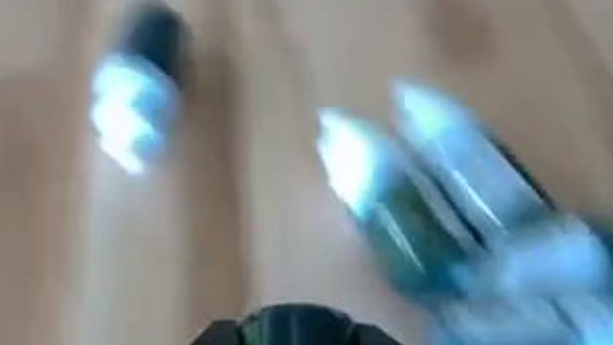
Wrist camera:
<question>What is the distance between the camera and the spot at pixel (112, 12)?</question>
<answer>22.2cm</answer>
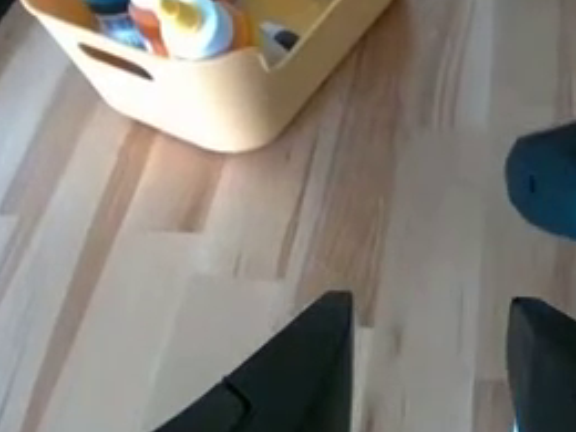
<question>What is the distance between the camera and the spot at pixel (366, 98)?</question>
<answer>39.4cm</answer>
